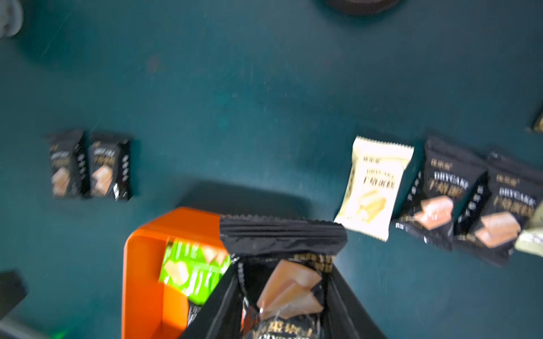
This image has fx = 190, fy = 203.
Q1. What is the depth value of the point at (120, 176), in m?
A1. 0.236 m

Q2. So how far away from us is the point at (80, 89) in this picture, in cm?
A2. 24.9 cm

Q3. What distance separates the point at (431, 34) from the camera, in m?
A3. 0.181 m

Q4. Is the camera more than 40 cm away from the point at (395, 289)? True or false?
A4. false

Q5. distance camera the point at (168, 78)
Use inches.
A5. 9.0 in

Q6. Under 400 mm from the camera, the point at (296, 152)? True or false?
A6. true

